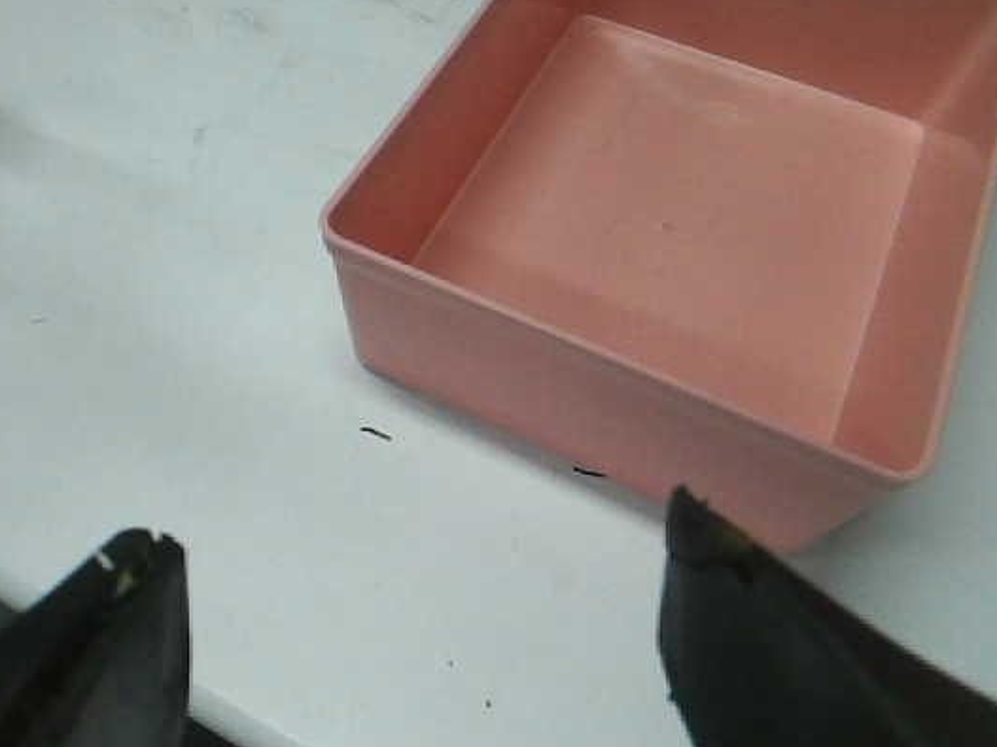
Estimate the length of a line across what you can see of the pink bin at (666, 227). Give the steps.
Real size: about 23.7 cm
Opposite edges: (399, 118), (972, 279)
Size in pixels = sqrt((972 - 399)^2 + (279 - 118)^2) = 595 px
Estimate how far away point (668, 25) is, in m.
0.573
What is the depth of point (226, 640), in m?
0.379
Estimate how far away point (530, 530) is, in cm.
40.6
